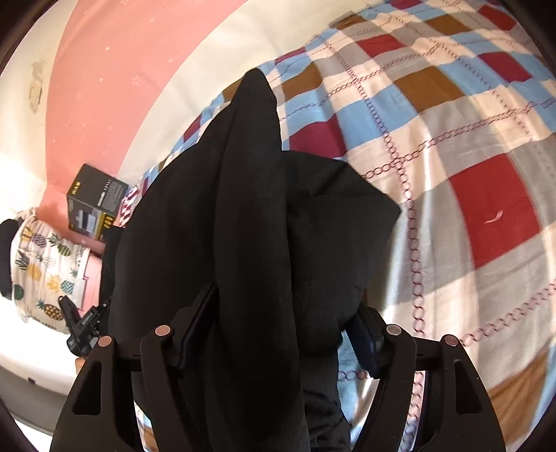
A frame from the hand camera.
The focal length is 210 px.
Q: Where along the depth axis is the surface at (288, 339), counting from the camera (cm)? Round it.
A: The surface at (288, 339) sits about 8 centimeters away.
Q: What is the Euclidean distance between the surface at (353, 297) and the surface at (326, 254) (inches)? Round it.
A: I get 1 inch.
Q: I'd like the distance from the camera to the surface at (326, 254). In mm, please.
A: 102 millimeters or so.
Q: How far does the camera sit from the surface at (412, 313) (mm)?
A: It's roughly 105 millimeters from the lens.
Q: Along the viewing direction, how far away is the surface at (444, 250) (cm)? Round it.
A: Looks like 10 centimeters.
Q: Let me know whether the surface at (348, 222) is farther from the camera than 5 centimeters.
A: yes
